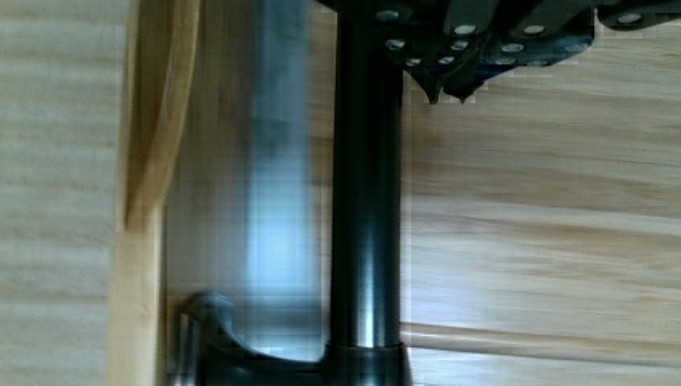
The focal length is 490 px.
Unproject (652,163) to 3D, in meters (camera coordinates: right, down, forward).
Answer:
(0.131, -0.011, 0.214)

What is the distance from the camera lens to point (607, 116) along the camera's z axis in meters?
0.217

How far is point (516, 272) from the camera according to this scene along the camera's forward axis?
0.687 feet

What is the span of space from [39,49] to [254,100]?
0.329ft

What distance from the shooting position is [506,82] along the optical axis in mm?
220

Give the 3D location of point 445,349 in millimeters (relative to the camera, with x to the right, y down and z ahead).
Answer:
(40, 67, 206)

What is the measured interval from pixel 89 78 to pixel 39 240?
73 mm

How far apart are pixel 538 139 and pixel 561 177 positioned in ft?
0.063

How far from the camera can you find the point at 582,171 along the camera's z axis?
0.214 meters

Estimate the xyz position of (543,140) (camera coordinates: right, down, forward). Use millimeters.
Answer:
(85, -21, 216)

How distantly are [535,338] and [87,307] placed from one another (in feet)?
0.610

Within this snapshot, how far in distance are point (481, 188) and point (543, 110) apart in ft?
0.147

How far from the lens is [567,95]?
0.219m

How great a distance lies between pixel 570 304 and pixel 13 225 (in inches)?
9.37

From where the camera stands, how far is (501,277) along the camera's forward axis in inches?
8.24

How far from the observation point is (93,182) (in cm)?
21.3

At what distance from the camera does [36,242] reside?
211 millimetres

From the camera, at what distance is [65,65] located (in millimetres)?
221
